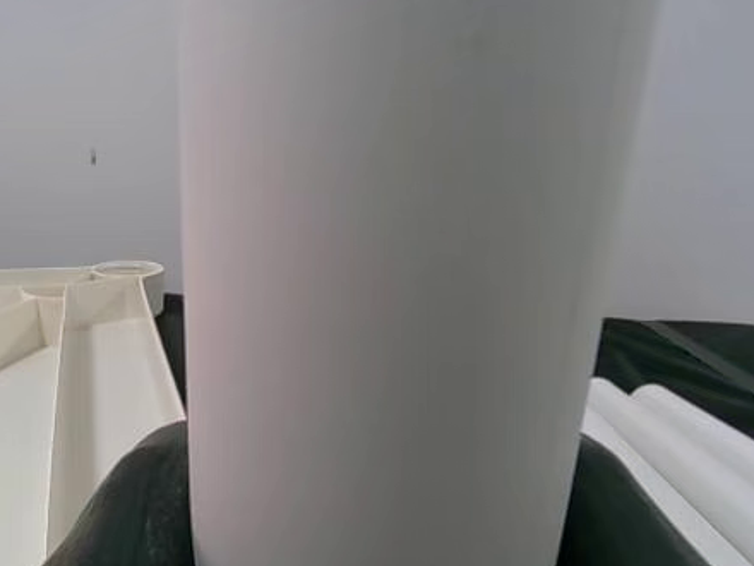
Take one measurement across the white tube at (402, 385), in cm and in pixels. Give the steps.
Actual size: about 3.4 cm
Edge pixels: (191, 385), (585, 385)
Size in pixels = 585 - 191 = 394 px
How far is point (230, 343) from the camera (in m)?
0.057
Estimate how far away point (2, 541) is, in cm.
23.9
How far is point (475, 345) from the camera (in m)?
0.053
